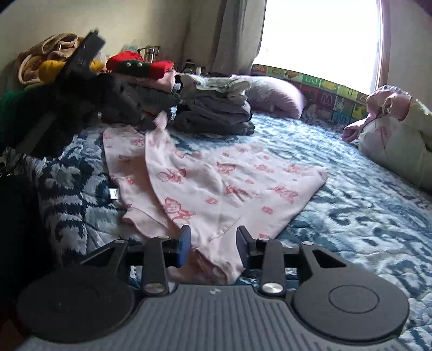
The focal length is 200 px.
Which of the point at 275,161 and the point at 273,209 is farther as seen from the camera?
the point at 275,161

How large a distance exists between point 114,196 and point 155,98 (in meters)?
0.406

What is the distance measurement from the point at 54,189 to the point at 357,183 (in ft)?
2.097

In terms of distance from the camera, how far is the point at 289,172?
389mm

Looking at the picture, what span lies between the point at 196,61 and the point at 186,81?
1809 millimetres

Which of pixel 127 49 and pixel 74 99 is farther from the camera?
pixel 127 49

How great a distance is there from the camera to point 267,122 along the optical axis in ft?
3.148

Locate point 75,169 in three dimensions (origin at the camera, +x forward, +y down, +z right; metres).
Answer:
(0.284, -0.022, -0.232)

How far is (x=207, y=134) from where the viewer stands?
55.3 cm

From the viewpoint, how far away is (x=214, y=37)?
5.588ft

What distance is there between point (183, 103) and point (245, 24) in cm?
167.9

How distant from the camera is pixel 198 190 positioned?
0.269 m

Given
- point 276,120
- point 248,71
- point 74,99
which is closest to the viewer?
point 74,99

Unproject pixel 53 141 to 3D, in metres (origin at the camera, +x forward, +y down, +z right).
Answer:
(0.178, -0.049, -0.185)

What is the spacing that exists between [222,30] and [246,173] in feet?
6.534

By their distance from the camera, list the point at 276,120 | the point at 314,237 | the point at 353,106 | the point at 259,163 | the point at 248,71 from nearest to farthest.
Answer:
1. the point at 314,237
2. the point at 259,163
3. the point at 276,120
4. the point at 353,106
5. the point at 248,71

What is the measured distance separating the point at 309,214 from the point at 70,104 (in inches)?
13.55

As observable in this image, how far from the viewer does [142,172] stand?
0.298 meters

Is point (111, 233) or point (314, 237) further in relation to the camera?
point (314, 237)

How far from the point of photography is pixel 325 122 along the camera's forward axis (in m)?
1.473

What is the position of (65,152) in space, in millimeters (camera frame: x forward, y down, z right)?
(332, -63, -304)

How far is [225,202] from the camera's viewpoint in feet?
0.848

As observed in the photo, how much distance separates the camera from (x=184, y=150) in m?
0.408
